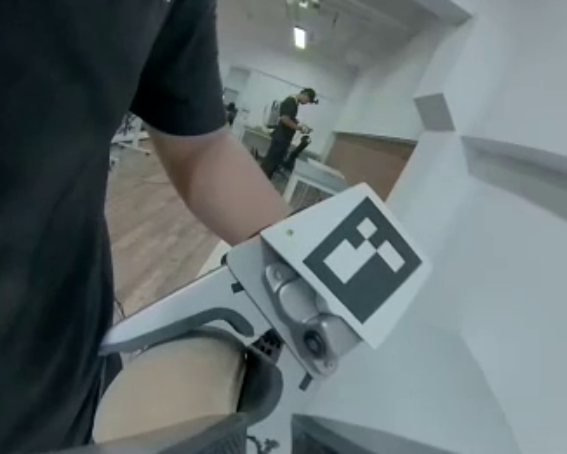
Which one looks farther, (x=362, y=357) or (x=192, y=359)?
(x=362, y=357)

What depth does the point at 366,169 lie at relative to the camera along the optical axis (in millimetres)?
3212

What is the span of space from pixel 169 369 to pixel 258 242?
0.286ft

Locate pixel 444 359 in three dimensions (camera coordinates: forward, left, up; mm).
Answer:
(704, -528, -398)

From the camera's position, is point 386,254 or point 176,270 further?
point 176,270

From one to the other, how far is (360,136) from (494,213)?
3.001 meters

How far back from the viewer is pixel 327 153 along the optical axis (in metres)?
5.778

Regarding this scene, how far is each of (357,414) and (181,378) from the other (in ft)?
1.482

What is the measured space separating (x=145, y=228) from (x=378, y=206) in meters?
2.310

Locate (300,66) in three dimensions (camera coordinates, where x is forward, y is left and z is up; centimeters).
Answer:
(533.1, -36.5, 335.7)

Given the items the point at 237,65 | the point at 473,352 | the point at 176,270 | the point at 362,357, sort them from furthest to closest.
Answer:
the point at 237,65, the point at 176,270, the point at 473,352, the point at 362,357

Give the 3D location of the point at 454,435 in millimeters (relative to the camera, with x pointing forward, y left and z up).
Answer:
(427, -414, -455)

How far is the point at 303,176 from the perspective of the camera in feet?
9.281

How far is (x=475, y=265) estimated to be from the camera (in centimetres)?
100.4

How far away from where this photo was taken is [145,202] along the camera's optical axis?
252.8 centimetres

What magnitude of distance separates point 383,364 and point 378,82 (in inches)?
167.06

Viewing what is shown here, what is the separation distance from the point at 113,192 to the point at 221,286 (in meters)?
2.958

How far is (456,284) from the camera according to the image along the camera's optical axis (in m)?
1.068

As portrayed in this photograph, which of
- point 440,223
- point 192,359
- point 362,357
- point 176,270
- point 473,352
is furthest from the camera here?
point 176,270

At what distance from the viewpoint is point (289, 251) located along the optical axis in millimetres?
137

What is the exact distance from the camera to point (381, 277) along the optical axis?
0.456 feet

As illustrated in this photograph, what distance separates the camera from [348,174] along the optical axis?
391.5cm

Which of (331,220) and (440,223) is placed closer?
(331,220)
